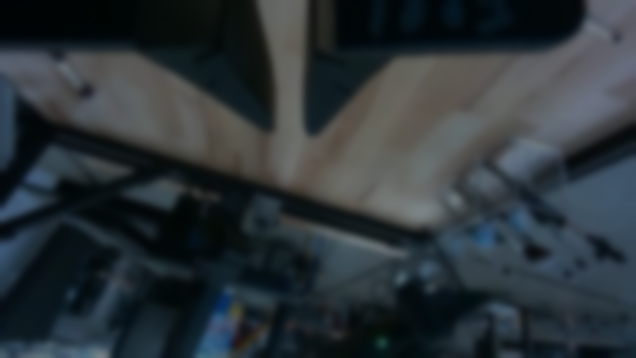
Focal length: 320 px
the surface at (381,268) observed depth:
142.6 in.
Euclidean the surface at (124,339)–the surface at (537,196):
31.5 in.
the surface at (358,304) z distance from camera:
189.5 in.
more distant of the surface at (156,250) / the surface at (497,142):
The surface at (156,250).
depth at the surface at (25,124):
21.8 in.
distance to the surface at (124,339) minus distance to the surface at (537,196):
14.2 in.
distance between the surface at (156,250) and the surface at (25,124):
15.4 in.
